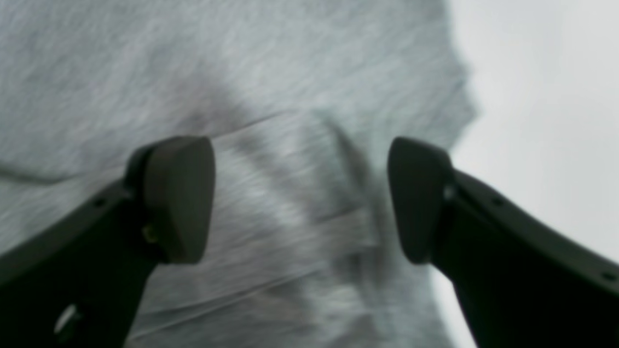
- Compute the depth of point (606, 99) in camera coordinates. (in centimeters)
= 18.0
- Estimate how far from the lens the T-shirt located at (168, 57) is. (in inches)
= 7.3
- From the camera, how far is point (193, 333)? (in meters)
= 0.158
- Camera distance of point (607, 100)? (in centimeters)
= 18.0
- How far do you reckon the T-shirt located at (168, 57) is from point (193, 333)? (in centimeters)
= 16.3
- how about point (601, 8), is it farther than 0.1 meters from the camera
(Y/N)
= Y
